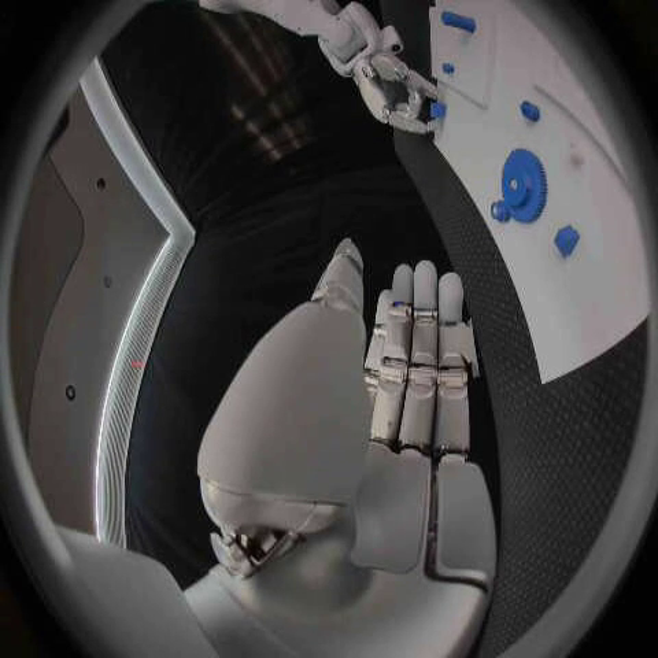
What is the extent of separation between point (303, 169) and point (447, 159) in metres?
1.278

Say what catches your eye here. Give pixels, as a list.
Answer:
- gear (522,180)

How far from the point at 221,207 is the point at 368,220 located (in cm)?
128.9

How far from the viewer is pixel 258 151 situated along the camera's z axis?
1.087 meters

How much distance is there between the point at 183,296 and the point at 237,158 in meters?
0.932

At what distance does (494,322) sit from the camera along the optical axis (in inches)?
8.66

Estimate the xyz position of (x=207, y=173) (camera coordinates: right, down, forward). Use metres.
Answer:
(-1.004, -1.016, 1.114)

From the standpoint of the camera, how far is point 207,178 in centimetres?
114.3

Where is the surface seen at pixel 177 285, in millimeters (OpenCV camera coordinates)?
(-1257, -289, 1204)

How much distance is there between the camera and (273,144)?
1068mm

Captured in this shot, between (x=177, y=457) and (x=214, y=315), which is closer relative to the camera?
(x=177, y=457)

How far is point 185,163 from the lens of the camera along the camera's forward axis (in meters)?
1.005

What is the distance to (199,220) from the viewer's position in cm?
137.3

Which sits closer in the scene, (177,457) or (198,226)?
(177,457)

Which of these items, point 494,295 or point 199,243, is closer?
point 494,295

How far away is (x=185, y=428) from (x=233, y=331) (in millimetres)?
466

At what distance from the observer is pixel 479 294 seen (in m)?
0.257

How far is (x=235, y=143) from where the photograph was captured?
1006mm
